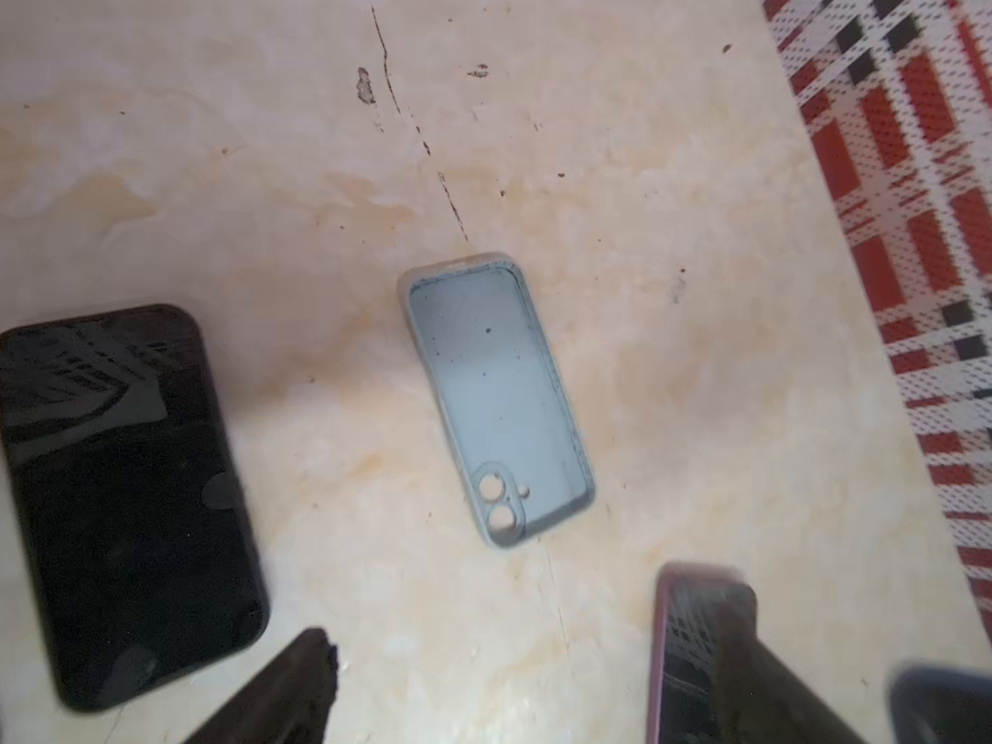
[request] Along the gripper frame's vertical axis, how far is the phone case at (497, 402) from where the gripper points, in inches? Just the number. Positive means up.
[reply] -1.3
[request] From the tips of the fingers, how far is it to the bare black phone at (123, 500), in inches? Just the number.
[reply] 7.6
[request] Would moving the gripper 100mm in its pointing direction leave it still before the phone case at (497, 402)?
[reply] yes
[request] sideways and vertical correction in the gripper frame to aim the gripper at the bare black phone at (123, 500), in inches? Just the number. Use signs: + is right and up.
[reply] [-6.5, -1.3]
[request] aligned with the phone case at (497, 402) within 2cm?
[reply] no
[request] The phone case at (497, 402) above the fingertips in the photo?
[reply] yes
